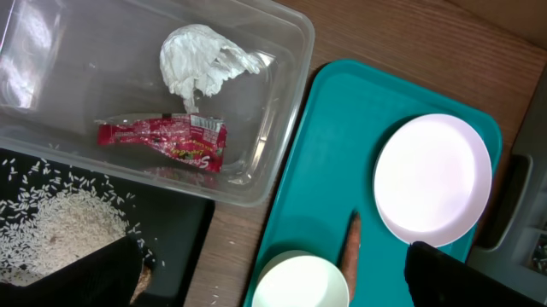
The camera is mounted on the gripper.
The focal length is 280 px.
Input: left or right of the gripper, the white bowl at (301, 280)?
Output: right
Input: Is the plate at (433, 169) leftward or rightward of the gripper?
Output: right
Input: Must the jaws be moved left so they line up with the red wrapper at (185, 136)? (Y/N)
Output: Y
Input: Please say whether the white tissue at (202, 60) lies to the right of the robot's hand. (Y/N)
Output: N
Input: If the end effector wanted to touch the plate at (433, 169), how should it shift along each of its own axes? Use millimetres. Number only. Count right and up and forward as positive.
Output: (230, -123, 279)
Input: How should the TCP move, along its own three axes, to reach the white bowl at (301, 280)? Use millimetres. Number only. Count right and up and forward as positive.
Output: (35, -244, 188)
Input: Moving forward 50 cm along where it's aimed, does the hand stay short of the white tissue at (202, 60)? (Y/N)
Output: N
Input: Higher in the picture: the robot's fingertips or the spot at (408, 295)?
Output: the robot's fingertips
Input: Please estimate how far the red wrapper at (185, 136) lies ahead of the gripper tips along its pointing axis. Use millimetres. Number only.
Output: 220
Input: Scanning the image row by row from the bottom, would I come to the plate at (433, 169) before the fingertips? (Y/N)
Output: N
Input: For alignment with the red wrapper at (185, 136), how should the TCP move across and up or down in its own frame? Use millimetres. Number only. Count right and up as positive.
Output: (-102, -47)
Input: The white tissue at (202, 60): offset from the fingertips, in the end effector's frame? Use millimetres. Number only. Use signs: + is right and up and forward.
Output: (-76, 34, 230)
